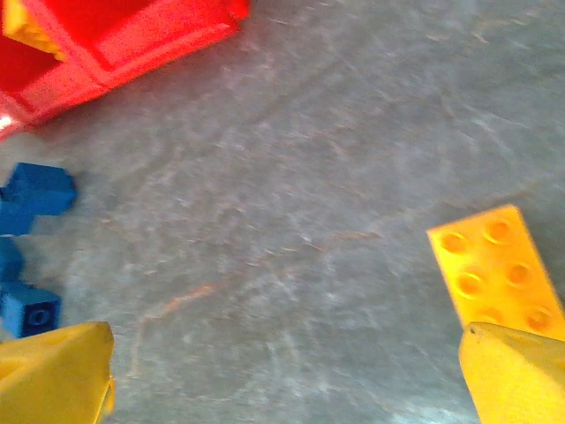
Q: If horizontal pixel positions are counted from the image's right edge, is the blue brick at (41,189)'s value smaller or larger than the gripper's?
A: larger
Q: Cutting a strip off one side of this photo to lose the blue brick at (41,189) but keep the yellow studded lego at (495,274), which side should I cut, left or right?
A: left
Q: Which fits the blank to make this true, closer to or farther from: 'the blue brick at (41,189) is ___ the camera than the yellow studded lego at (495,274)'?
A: farther from
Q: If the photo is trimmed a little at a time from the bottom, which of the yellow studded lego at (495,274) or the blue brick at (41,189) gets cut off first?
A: the yellow studded lego
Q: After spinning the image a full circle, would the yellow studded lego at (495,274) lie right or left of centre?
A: right
